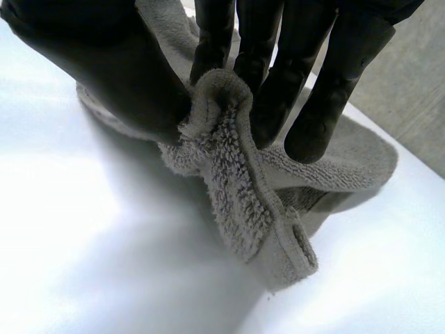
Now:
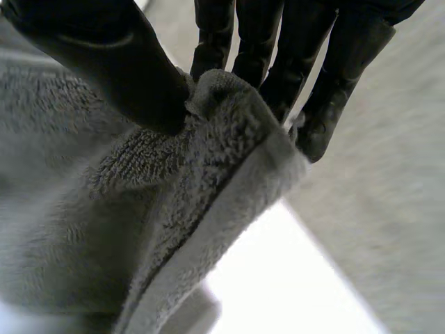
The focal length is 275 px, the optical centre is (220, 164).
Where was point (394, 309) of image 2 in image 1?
out of view
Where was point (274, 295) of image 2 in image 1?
out of view
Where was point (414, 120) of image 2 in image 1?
out of view
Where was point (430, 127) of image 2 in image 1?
out of view
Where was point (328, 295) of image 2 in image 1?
out of view
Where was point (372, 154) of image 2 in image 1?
out of view
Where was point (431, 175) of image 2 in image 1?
out of view
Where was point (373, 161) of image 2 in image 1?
out of view
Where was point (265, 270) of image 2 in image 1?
out of view
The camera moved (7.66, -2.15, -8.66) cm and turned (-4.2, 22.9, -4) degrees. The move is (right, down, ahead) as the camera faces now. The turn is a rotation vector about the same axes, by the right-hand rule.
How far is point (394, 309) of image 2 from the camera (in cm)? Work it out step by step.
Match in image 1: out of view, so can't triangulate
Estimated depth ≈ 59.4 cm
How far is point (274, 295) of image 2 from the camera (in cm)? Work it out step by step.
Match in image 1: out of view, so can't triangulate
Estimated depth ≈ 42.8 cm
